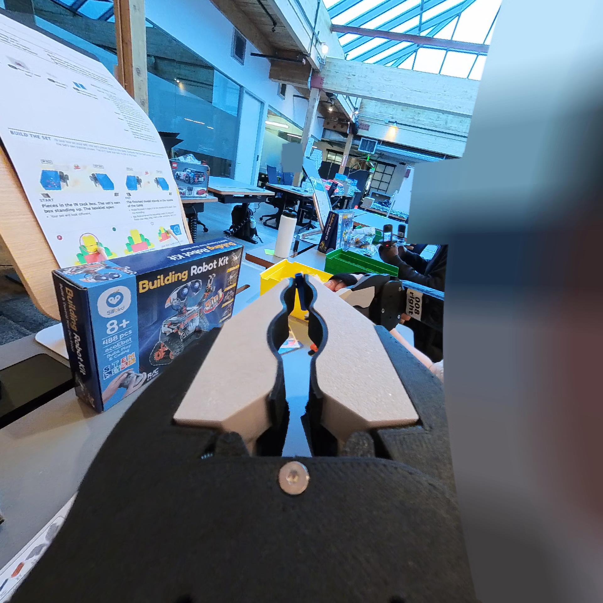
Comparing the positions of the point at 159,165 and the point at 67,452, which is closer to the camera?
the point at 67,452

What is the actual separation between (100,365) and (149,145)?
42.7 centimetres

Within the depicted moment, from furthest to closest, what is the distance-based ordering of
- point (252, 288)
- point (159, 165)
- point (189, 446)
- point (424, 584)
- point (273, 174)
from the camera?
point (273, 174) > point (252, 288) > point (159, 165) > point (189, 446) > point (424, 584)

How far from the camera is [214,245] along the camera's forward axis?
51.6 cm

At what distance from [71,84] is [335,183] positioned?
4.822 meters

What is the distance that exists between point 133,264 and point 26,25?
16.31 inches

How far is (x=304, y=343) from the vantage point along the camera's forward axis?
67.9 centimetres

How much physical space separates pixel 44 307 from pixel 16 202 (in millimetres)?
134

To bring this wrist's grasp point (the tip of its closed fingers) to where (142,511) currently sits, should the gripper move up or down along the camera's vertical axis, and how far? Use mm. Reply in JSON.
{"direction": "down", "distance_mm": 52}

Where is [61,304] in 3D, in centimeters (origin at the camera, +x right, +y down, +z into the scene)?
(-30.2, 0.4, 31.9)

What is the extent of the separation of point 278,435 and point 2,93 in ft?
1.935

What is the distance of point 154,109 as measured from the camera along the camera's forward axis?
405.4 centimetres

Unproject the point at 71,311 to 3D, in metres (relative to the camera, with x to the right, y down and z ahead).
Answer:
(-0.285, 0.013, 0.314)

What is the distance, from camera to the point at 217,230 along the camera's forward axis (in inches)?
154.12

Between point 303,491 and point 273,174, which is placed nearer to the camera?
point 303,491

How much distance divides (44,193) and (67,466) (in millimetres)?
359

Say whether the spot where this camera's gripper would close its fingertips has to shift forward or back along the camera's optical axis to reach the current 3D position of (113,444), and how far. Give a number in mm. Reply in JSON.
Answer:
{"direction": "back", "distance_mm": 93}

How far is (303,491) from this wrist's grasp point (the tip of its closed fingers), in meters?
0.116

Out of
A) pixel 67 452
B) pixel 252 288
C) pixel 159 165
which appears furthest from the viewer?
pixel 252 288

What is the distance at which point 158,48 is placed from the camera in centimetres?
381.6

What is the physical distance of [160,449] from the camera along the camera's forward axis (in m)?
0.059

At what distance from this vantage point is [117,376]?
38.8 centimetres

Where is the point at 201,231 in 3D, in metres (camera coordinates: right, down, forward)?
(-1.448, -1.004, 3.650)

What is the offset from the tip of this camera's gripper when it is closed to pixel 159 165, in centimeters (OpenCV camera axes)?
(-29.3, -26.7, 37.1)

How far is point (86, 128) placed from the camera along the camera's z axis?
0.395m

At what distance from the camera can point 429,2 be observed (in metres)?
4.947

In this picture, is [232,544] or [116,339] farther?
[116,339]
